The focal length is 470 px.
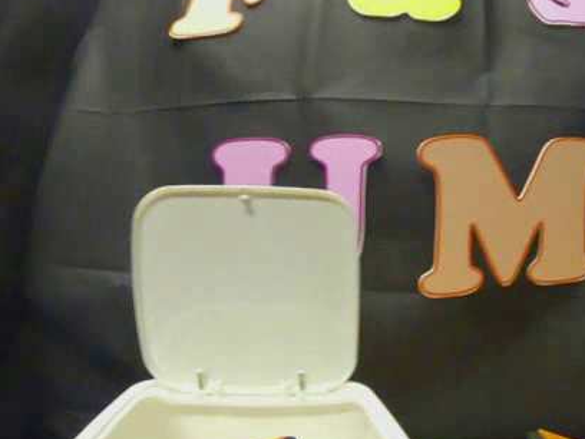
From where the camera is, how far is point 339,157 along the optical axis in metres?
0.775

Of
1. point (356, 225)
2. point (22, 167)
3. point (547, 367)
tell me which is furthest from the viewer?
point (22, 167)

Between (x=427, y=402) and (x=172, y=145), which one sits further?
(x=172, y=145)

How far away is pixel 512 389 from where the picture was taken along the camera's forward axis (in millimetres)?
687

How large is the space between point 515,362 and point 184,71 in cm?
89.8

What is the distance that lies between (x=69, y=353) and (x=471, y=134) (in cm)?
93.5

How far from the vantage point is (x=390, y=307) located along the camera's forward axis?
29.32 inches

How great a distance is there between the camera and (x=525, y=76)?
695mm

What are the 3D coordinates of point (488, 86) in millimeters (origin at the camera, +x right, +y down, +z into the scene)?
(336, -273, 718)

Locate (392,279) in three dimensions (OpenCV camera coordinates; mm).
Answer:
(166, 115, 745)

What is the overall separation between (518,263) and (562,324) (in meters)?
0.154

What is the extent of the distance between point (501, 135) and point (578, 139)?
5.49 inches

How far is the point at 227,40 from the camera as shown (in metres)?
0.859

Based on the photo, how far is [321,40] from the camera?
0.808 metres

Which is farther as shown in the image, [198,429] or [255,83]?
[255,83]

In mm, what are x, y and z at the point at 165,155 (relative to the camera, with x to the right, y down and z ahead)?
(-256, -139, 870)

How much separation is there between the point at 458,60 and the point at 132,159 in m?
0.662

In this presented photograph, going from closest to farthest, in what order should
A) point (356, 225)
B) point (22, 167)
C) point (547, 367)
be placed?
point (356, 225) → point (547, 367) → point (22, 167)

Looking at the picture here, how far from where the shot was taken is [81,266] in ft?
2.825

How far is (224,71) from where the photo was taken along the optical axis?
85.3 cm

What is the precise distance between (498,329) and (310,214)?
20.41 inches

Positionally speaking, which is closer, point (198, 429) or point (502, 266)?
point (198, 429)

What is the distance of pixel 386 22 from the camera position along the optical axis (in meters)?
0.784
